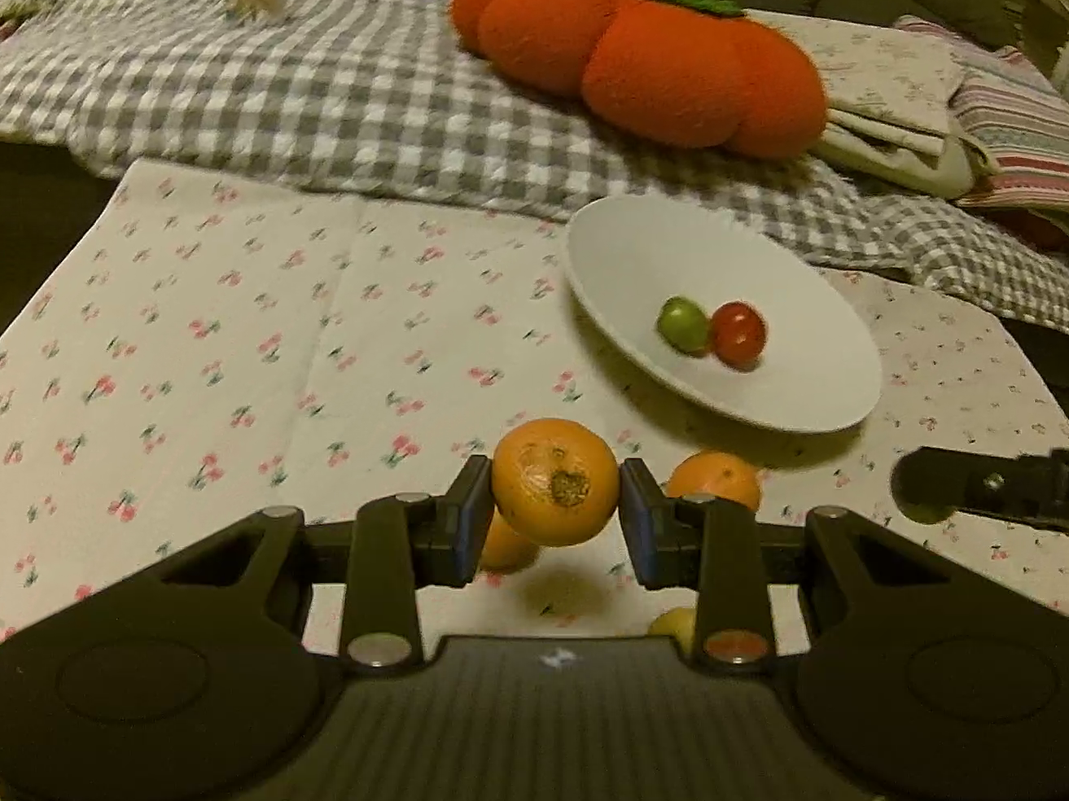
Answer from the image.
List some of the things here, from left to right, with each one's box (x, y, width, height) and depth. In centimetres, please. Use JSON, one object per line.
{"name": "white plate", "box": [566, 195, 316, 238], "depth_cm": 34.6}
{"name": "green lime", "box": [657, 296, 53, 60], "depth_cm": 33.0}
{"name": "red tomato", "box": [711, 302, 56, 67], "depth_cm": 33.4}
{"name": "folded beige cloth", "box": [811, 122, 175, 78], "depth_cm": 60.4}
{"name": "folded beige cloth", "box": [828, 107, 117, 51], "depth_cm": 58.8}

